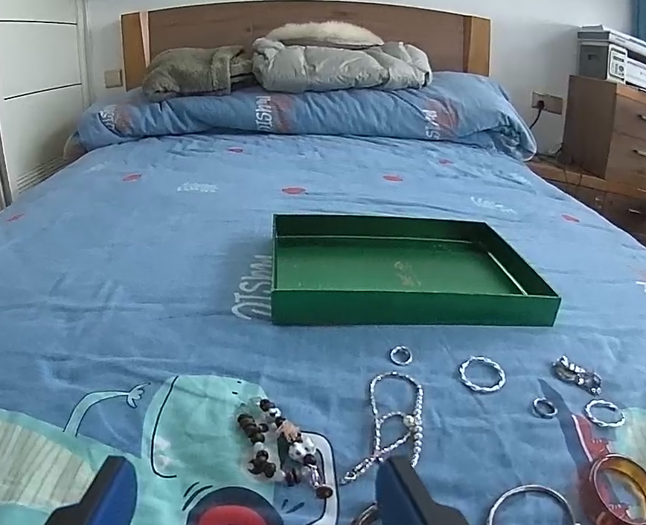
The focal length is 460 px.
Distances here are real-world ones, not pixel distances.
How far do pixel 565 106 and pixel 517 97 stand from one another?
270 millimetres

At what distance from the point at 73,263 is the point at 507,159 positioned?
1.338 metres

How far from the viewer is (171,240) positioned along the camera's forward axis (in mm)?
596

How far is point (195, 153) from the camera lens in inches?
45.07

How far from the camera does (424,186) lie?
92.4cm

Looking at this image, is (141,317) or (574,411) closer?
(574,411)

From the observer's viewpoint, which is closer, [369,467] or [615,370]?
[369,467]

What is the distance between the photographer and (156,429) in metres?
0.298

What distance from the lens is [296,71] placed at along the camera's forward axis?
137.4 cm

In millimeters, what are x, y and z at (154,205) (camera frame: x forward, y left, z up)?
(749, 286, 106)

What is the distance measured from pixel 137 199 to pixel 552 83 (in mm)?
1977

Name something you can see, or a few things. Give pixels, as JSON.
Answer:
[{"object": "wooden headboard", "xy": [301, 17]}]

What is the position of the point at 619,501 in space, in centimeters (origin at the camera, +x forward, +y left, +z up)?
(24.9, -22.6, -15.8)

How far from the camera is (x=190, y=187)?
0.837 m

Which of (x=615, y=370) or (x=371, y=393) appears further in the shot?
(x=615, y=370)

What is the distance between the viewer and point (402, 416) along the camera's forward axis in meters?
0.321

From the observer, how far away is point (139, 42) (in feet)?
5.626

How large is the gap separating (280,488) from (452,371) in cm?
18.0
